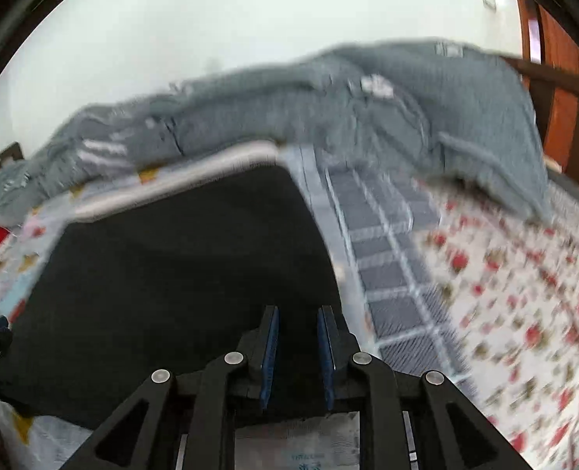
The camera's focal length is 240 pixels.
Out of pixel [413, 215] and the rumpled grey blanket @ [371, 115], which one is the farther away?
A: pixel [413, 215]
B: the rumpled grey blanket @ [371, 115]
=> B: the rumpled grey blanket @ [371, 115]
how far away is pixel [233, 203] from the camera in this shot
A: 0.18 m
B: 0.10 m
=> A: 0.18 m
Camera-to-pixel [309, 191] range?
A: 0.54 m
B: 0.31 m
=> B: 0.31 m
